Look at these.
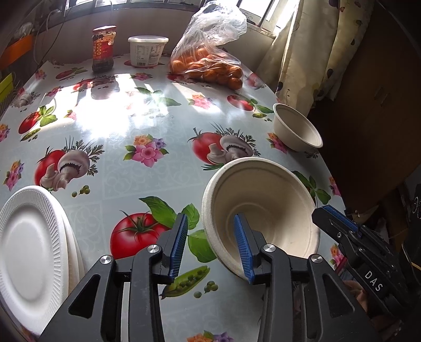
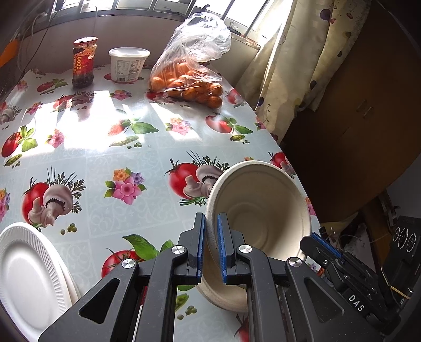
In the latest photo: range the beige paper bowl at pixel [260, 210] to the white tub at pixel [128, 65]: 43.7 cm
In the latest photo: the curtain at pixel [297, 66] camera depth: 40.2 cm
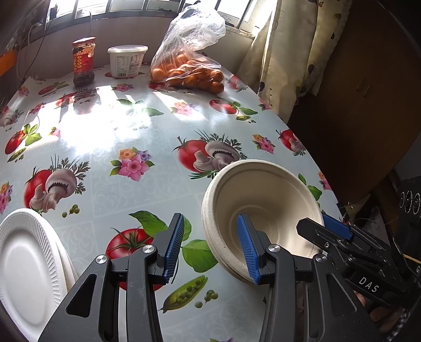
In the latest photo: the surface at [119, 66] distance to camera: 30.9 cm
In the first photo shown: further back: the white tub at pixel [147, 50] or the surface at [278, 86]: the surface at [278, 86]
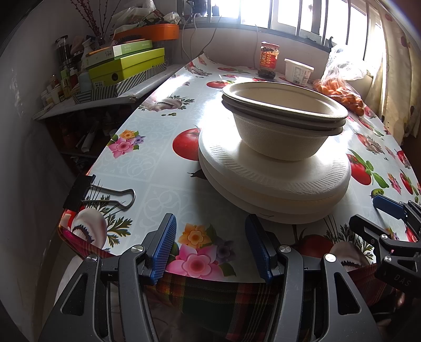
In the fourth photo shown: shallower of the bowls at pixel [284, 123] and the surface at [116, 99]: the bowls at pixel [284, 123]
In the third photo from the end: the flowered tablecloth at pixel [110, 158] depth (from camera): 21.2 cm
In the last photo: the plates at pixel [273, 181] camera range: 11.5 cm
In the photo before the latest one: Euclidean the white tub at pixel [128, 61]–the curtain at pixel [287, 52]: 51.4 cm
